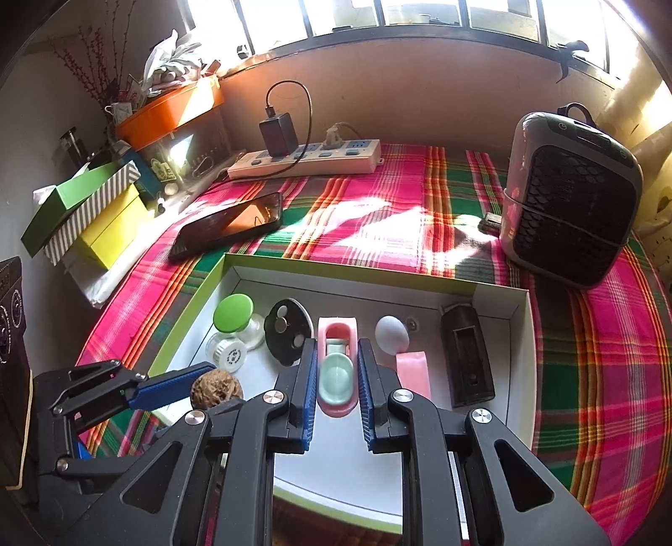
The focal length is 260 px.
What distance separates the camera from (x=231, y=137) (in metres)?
0.53

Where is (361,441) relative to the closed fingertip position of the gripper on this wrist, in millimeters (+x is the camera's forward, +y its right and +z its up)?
(2, 15, -57)

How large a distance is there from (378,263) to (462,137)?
32.9 cm

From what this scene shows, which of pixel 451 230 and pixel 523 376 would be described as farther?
pixel 451 230

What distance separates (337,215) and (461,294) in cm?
16.3

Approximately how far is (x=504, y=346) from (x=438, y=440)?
12.5cm

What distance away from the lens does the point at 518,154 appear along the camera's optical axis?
0.13 metres

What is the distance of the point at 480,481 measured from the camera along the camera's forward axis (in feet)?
0.14

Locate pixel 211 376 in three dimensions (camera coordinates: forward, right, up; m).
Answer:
(0.117, -0.064, -0.049)

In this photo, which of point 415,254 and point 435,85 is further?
point 435,85

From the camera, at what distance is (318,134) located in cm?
46.1

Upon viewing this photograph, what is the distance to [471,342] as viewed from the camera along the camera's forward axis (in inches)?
5.25

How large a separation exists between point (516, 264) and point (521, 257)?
0.062 ft

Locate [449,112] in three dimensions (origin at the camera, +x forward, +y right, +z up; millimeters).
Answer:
(334, 193, 284)

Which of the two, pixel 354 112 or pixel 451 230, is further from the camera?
pixel 354 112

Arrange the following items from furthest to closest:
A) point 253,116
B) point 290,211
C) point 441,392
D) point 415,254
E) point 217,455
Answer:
point 253,116 > point 290,211 > point 415,254 > point 441,392 > point 217,455

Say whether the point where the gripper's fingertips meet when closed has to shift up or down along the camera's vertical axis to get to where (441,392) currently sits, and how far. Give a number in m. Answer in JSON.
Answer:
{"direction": "down", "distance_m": 0.032}

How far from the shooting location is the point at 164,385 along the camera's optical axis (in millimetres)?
111

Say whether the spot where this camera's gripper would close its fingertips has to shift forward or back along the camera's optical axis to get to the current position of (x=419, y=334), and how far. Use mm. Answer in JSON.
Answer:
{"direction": "forward", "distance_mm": 38}

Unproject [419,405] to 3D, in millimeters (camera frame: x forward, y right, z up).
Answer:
(72, 27, -39)

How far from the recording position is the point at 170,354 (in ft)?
0.54

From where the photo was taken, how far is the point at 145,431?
14.9 cm

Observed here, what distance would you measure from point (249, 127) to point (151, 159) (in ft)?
0.80

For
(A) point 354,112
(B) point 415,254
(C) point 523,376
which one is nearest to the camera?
(C) point 523,376

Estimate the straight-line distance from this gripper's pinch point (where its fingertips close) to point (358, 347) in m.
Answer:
0.02

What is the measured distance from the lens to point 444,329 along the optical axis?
14.9 centimetres

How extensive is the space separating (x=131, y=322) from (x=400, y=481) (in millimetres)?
313
